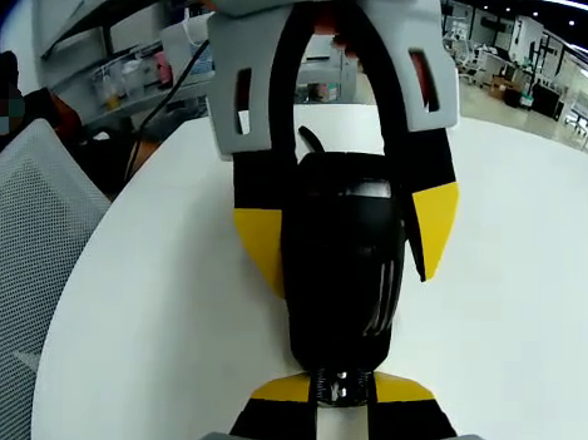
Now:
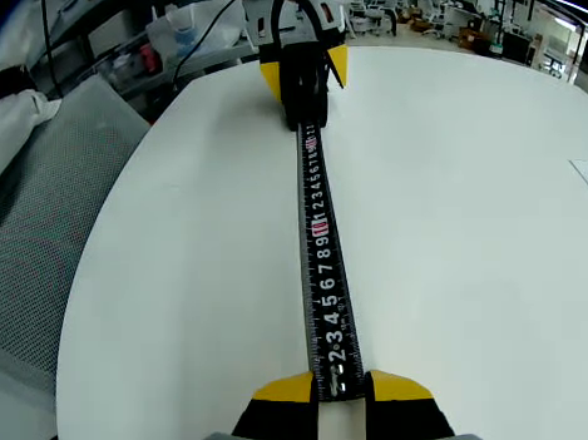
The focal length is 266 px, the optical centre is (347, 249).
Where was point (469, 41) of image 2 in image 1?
[500, 91]
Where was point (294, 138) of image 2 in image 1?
hidden
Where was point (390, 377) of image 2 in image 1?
on the gripper
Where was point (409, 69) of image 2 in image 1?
[492, 175]
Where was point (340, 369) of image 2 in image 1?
moved
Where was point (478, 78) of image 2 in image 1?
[568, 195]
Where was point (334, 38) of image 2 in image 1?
[434, 169]
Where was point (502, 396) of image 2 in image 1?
out of view
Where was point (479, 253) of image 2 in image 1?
out of view
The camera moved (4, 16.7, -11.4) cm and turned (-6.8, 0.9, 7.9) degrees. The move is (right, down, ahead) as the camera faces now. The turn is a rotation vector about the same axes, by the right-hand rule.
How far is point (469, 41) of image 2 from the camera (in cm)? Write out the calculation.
In image 1: (500, 91)
Lens distortion: too large to triangulate
Depth ≈ 301.6 cm
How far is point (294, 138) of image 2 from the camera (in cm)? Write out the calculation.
In image 1: hidden, so can't triangulate
Depth ≈ 24.1 cm
